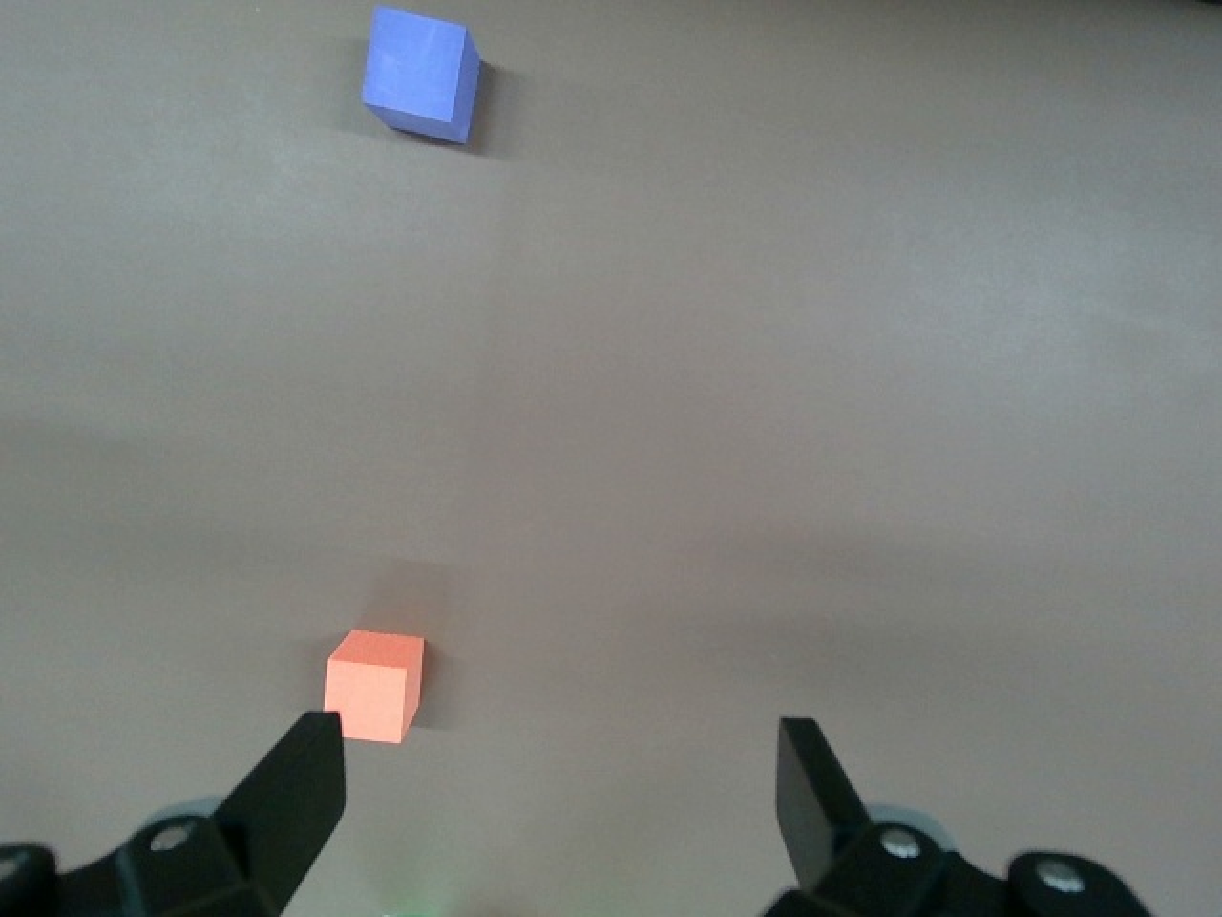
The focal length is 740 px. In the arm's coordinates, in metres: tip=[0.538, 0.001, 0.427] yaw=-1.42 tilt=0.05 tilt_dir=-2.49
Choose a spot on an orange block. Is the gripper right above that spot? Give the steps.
Orange block: pixel (375, 667)
Going straight down, the gripper lands at: (582, 449)
Error right in the picture ≈ -0.158 m
Error up in the picture ≈ -0.156 m
Picture right, in the arm's axes = (cos(yaw), sin(yaw)) = (cos(-1.42), sin(-1.42)) = (0.150, -0.989)
Picture up, in the arm's axes = (-sin(yaw), cos(yaw)) = (0.989, 0.150)
Move = error right × picture right + error up × picture up = -0.158 × (0.150, -0.989) + (-0.156) × (0.989, 0.150) = (-0.178, 0.133) m
New position = tip + move = (0.538, 0.001) + (-0.178, 0.133) = (0.360, 0.134) m
Distance to move = √((-0.178)² + 0.133²) = 0.222 m
Lined up (within 0.02 m)? 0.222 ≥ 0.02, so no
